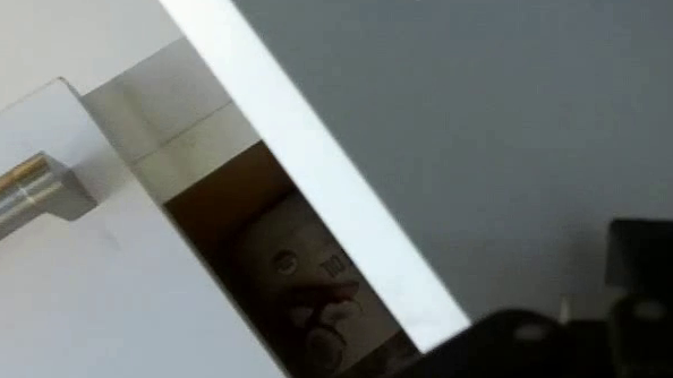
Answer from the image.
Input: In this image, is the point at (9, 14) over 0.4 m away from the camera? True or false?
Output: true
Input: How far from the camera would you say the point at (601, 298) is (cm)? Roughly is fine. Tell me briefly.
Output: From where the picture was taken, the point at (601, 298) is about 16 cm away.
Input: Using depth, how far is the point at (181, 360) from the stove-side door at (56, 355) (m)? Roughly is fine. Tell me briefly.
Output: The 3D distance between the point at (181, 360) and the stove-side door at (56, 355) comes to 0.04 m.
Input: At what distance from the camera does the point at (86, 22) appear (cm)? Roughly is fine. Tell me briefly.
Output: The point at (86, 22) is at a depth of 66 cm.
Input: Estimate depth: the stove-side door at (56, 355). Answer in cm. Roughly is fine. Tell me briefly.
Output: The stove-side door at (56, 355) appears at a camera distance of 29 cm.
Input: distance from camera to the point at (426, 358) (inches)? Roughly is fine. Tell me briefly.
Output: The point at (426, 358) lies at roughly 4 in from the camera.
